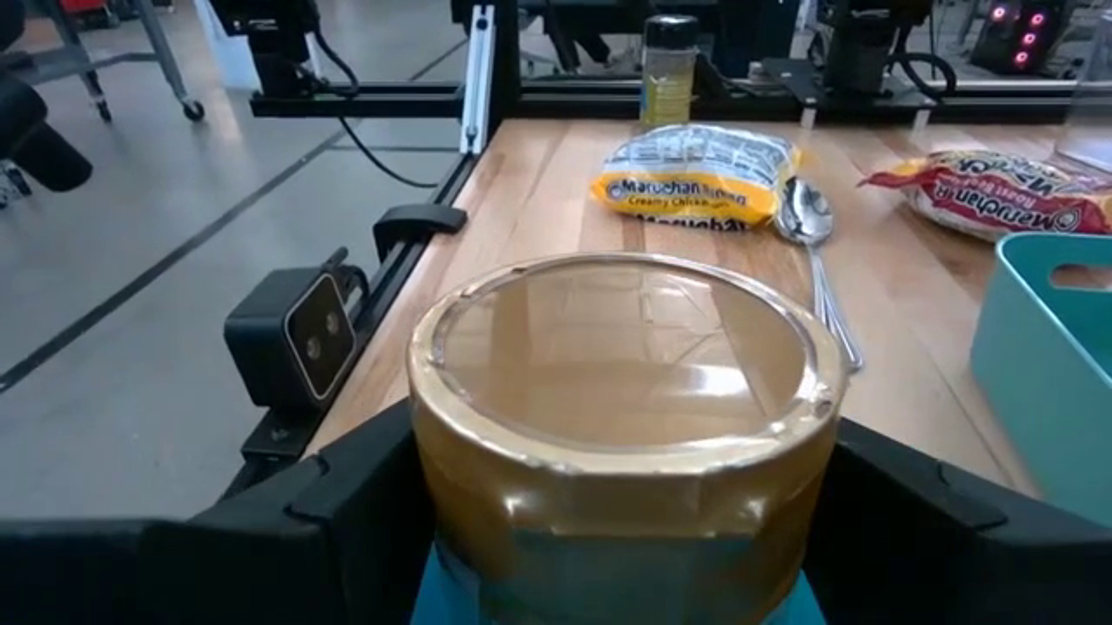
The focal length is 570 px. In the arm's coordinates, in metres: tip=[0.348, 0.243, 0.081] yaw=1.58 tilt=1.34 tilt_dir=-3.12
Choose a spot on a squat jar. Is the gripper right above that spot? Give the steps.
Squat jar: at (621, 426)
Going straight down, the gripper lands at: (609, 410)
Error right in the image ~ 0.000 m
Error up in the image ~ -0.024 m
Image right, in the arm's axes = (cos(yaw), sin(yaw)) = (cos(1.58), sin(1.58)) = (-0.009, 1.000)
Image up, in the arm's axes = (-sin(yaw), cos(yaw)) = (-1.000, -0.009)
Move = error right * image right + error up * image up = 0.000 * (-0.009, 1.000) + (-0.024) * (-1.000, -0.009) = (0.024, 0.000) m
New position = tip + move = (0.348, 0.243) + (0.024, 0.000) = (0.372, 0.243) m
Distance to move = sqrt(0.024**2 + 0.000**2) = 0.024 m
Lined up (within 0.02 m)? 0.024 >= 0.02, so no
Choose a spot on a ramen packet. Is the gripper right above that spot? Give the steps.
Ramen packet: at (706, 177)
Going straight down, the gripper lands at: (609, 410)
Error right in the image ~ 0.086 m
Error up in the image ~ 0.277 m
Image right, in the arm's axes = (cos(yaw), sin(yaw)) = (cos(1.58), sin(1.58)) = (-0.009, 1.000)
Image up, in the arm's axes = (-sin(yaw), cos(yaw)) = (-1.000, -0.009)
Move = error right * image right + error up * image up = 0.086 * (-0.009, 1.000) + 0.277 * (-1.000, -0.009) = (-0.278, 0.084) m
New position = tip + move = (0.348, 0.243) + (-0.278, 0.084) = (0.070, 0.327) m
Distance to move = sqrt((-0.278)**2 + 0.084**2) = 0.290 m
Lined up (within 0.02 m)? 0.290 >= 0.02, so no
